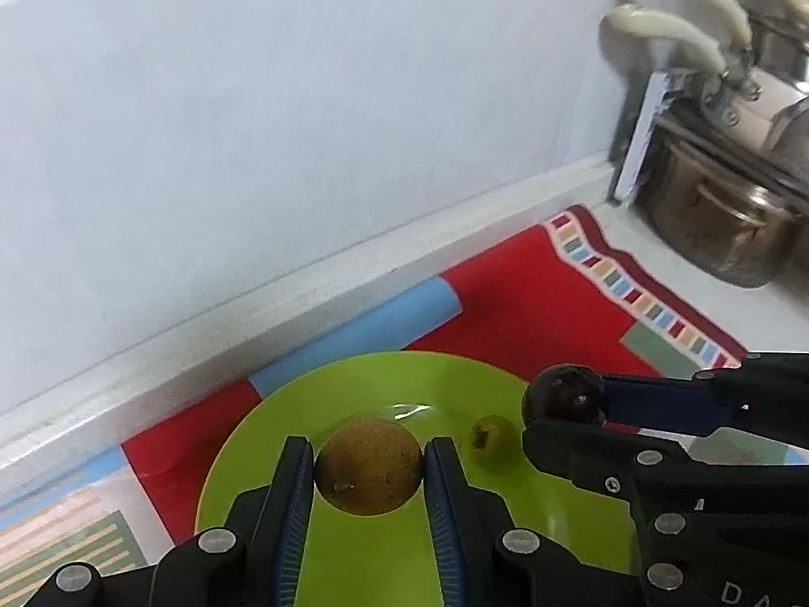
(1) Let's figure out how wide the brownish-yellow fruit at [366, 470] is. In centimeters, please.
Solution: Around 2.6 centimetres.
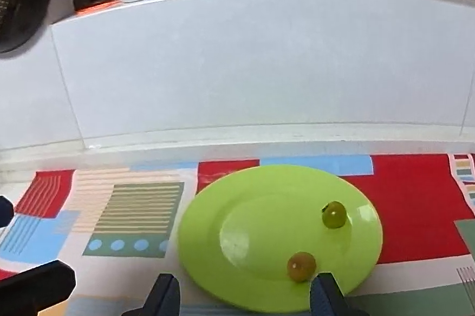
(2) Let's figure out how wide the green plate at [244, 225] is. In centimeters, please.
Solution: Around 21.2 centimetres.
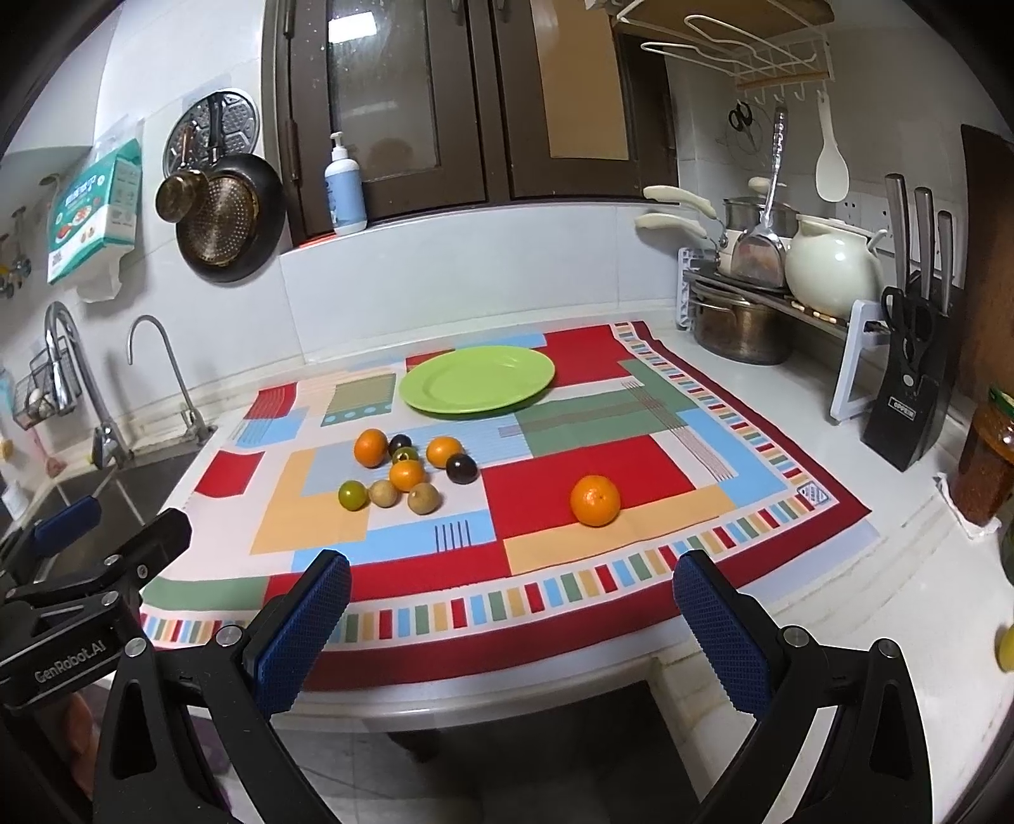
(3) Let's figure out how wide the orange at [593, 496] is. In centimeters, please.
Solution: Around 3.9 centimetres.
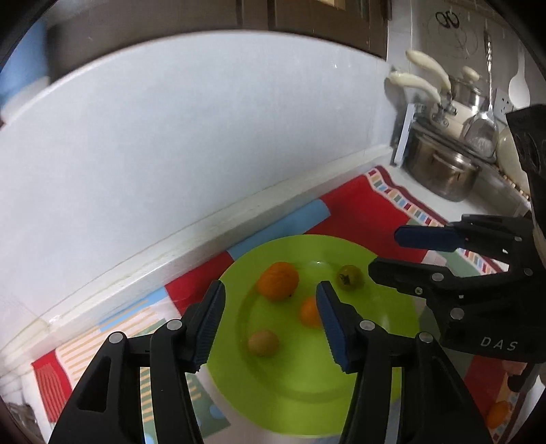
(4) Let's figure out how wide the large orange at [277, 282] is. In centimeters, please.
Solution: Around 4.1 centimetres.
